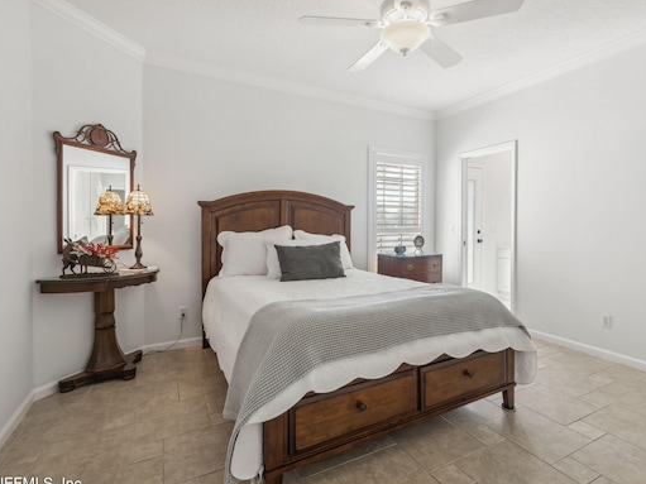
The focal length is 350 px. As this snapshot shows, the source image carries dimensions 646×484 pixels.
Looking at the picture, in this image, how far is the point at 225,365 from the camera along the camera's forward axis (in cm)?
219

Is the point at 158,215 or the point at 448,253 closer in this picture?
the point at 158,215

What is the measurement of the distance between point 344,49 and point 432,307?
97.8 inches

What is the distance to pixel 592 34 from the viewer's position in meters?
2.73

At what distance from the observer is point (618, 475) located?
158cm

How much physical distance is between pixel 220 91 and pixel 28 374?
2895 millimetres

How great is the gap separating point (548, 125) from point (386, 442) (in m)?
3.44

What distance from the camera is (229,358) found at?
212 centimetres

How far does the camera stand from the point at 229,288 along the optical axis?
2.82 m

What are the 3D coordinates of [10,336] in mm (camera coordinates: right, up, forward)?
(-1850, -564, 2206)

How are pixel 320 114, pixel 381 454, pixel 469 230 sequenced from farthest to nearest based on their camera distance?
pixel 469 230, pixel 320 114, pixel 381 454

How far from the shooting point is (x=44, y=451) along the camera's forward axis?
1958 millimetres

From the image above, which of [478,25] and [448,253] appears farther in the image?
[448,253]

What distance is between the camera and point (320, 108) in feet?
13.7

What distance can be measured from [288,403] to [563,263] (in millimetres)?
3217

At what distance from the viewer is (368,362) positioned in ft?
5.60

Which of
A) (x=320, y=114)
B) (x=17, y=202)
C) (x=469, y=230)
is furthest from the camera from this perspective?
(x=469, y=230)

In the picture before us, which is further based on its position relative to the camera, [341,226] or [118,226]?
[341,226]

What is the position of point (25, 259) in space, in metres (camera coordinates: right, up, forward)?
(-1.96, -0.12, 2.44)

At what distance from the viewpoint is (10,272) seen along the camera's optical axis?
220cm

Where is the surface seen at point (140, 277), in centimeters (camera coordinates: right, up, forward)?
(-141, -27, 282)

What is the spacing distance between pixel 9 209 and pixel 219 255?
5.55ft

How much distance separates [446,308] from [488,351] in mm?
420
